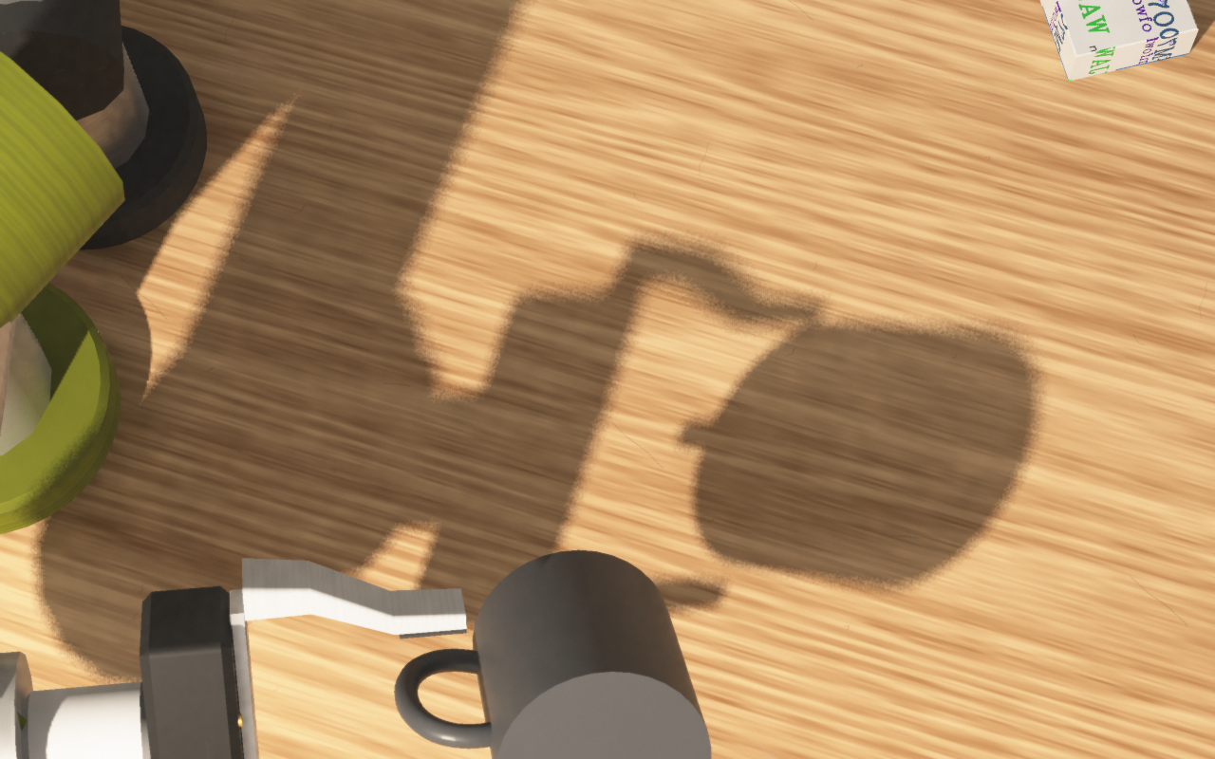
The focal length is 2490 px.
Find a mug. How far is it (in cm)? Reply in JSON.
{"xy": [569, 668], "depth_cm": 98.1}
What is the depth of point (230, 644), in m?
0.981
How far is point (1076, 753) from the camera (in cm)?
121.7
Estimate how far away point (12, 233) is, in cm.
91.7
